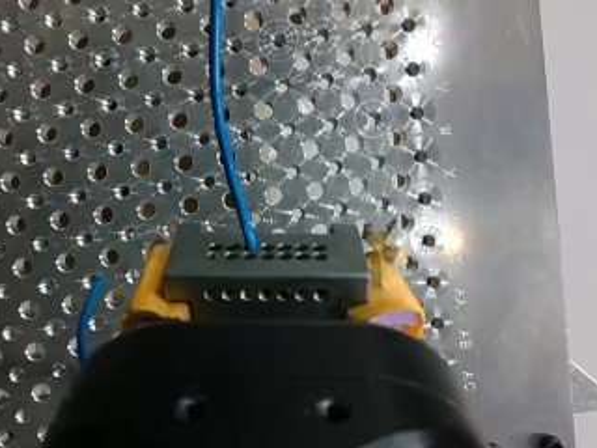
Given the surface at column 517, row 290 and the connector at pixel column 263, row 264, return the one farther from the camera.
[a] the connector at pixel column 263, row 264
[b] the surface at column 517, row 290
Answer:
b
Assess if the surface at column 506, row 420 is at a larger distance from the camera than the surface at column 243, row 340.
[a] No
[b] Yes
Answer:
b
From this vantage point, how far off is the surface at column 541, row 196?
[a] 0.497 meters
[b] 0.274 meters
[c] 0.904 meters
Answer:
b
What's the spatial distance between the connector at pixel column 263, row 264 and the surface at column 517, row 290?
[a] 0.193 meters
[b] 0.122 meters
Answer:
a
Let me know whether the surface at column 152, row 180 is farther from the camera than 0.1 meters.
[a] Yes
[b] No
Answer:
a
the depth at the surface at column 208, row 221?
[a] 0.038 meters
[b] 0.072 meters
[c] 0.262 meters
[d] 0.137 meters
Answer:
c
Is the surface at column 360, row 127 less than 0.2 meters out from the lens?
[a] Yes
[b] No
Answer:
b
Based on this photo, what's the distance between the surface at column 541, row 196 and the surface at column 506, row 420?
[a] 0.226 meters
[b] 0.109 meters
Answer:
b
